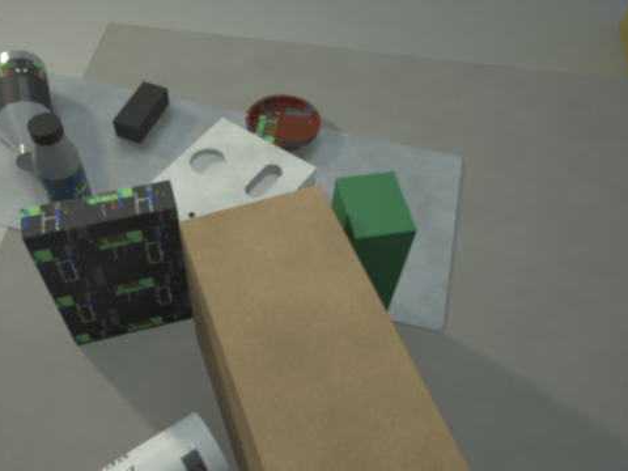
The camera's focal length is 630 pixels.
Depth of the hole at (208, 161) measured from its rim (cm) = 1cm
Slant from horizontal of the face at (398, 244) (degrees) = 90 degrees
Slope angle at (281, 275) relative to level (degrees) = 0 degrees
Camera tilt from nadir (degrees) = 36 degrees
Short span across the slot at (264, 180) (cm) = 2cm
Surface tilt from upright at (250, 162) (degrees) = 90 degrees
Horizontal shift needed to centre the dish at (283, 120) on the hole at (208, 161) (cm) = 12cm
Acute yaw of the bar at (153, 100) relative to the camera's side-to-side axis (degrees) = 71 degrees
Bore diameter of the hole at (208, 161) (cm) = 4cm
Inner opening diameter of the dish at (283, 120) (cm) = 8cm
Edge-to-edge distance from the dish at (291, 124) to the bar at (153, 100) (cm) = 10cm
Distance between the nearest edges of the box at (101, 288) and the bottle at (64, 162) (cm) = 11cm
